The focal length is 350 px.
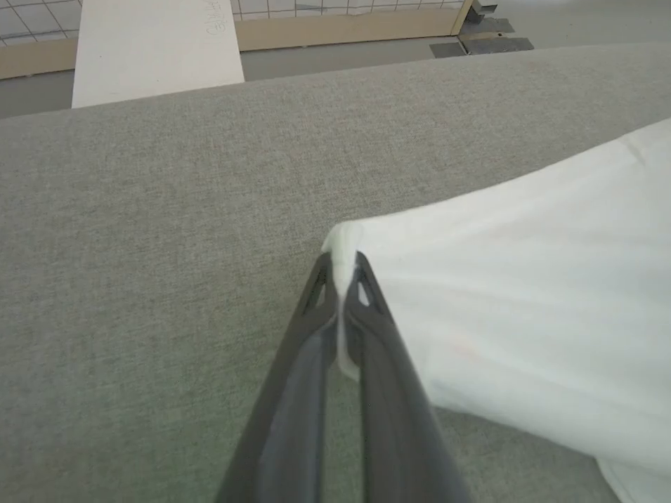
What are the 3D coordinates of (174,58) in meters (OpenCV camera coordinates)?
(-0.227, -0.273, 0.470)

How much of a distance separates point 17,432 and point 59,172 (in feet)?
0.369

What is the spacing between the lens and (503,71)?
222 millimetres

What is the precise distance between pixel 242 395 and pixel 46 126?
0.172 meters

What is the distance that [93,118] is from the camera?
0.177 metres

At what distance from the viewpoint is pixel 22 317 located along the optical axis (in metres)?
0.132

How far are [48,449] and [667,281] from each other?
0.913 ft

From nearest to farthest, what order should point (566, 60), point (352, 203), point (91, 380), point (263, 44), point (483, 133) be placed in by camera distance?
point (91, 380), point (352, 203), point (483, 133), point (566, 60), point (263, 44)

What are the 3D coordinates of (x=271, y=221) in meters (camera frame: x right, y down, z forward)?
(-0.029, -0.014, 0.157)

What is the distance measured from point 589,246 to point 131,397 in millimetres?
213

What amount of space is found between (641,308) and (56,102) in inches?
32.73

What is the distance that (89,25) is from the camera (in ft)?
1.576

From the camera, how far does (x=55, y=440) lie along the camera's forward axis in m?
0.118

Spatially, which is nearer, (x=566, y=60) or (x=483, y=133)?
(x=483, y=133)

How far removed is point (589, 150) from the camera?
189 millimetres

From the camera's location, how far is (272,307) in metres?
0.142

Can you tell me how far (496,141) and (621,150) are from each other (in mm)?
76

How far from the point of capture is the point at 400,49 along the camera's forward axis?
73.2 cm

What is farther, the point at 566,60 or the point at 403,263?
the point at 566,60

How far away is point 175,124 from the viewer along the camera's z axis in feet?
0.582

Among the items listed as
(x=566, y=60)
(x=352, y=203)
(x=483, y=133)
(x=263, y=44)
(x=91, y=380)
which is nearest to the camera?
(x=91, y=380)

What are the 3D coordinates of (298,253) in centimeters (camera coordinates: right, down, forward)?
(-1.6, 0.1, 15.1)
